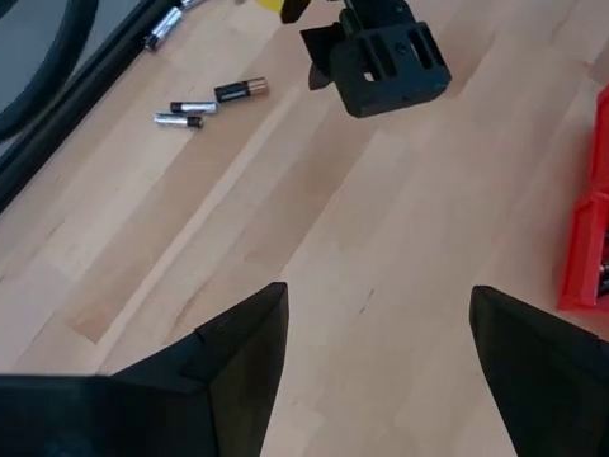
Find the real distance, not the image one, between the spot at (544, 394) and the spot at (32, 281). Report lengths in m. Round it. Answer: They're about 0.40 meters apart.
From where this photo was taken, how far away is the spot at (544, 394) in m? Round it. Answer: Depth: 0.07 meters.
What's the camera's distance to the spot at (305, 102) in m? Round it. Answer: Around 0.39 meters.
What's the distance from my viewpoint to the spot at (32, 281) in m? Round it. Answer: 0.36 meters, roughly.
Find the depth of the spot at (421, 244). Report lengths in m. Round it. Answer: The spot at (421, 244) sits about 0.35 meters away.
